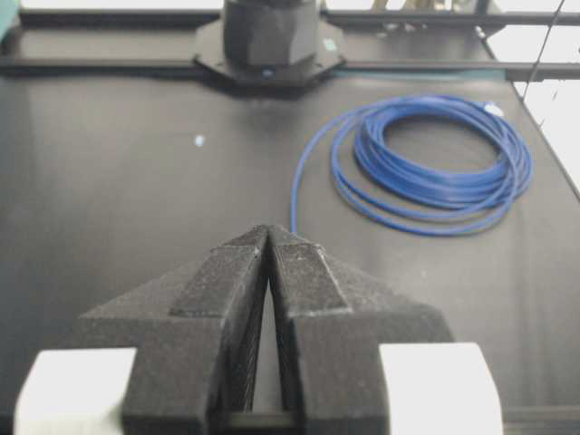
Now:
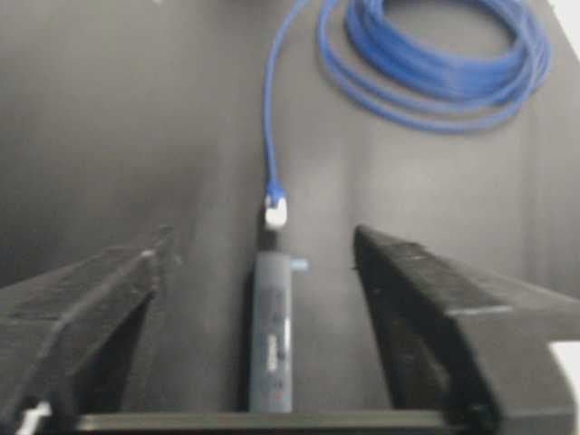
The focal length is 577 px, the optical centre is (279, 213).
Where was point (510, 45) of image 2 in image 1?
[495, 159]
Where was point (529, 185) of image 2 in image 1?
[520, 275]
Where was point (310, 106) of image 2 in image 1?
[328, 221]
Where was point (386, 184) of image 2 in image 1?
[396, 282]
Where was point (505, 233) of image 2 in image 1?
[500, 317]
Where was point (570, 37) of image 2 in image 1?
[550, 147]
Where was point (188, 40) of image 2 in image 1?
[225, 174]
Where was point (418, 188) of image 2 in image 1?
[423, 284]
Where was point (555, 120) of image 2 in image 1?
[540, 219]
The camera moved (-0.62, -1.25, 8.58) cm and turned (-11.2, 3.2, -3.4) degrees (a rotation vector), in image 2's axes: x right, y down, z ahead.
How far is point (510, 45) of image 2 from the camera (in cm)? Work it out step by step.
In image 1: (495, 159)
Lens distortion: small
With the camera's turn undone = (495, 159) rotated by (11.2, -3.2, 3.4) degrees = (472, 56)
Disparity in x = 472 - 510 = -38 px
Pixels from centre = 472 - 279 = 193 px
Depth = (focal length × move right - pixels from centre × move ahead) / disparity = (577 × (-0.62) - 193 × 8.58) / (-38) = (-357.74 - 1655.94) / (-38) = -2013.68 / (-38) = 53.0 cm
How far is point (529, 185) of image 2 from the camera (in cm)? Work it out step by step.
In image 1: (520, 275)
Lens distortion: small
With the camera's turn undone = (520, 275) rotated by (11.2, -3.2, 3.4) degrees = (481, 175)
Disparity in x = 481 - 529 = -48 px
Pixels from centre = 481 - 279 = 202 px
Depth = (focal length × move right - pixels from centre × move ahead) / disparity = (577 × (-0.62) - 202 × 8.58) / (-48) = (-357.74 - 1733.16) / (-48) = -2090.9 / (-48) = 43.6 cm
